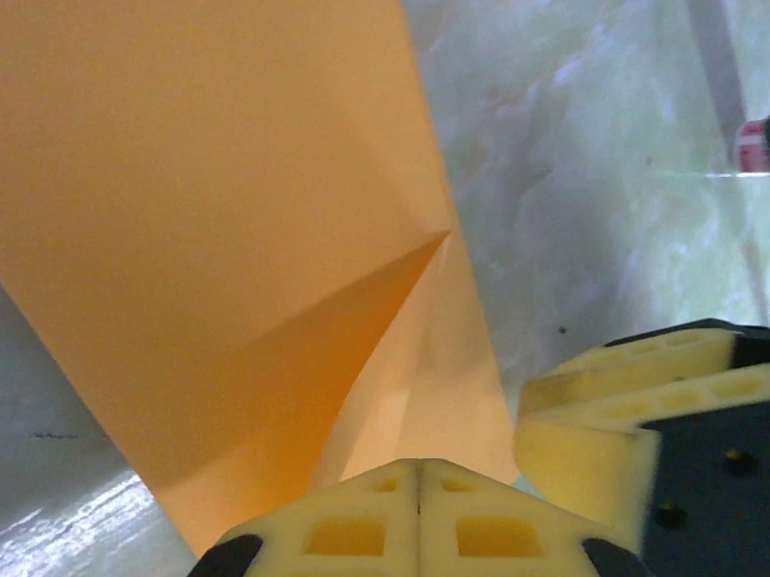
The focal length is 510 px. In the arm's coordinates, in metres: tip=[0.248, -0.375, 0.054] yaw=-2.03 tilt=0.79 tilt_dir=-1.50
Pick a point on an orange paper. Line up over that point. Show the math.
Orange paper: at (234, 256)
Where the gripper would land: (316, 398)
Gap right in the image: about -0.020 m
Gap up in the image: about 0.035 m
Image right, in the arm's axes = (cos(yaw), sin(yaw)) = (cos(-2.03), sin(-2.03)) = (-0.443, -0.896)
Image up, in the arm's axes = (-sin(yaw), cos(yaw)) = (0.896, -0.443)
Move = gap right * image right + gap up * image up = -0.020 * (-0.443, -0.896) + 0.035 * (0.896, -0.443) = (0.040, 0.002) m
Goal = tip + move = (0.248, -0.375) + (0.040, 0.002) = (0.288, -0.373) m
Distance to move = sqrt(0.040^2 + 0.002^2) = 0.040 m
Lined up already (within 0.02 m)? 0.040 >= 0.02, so no
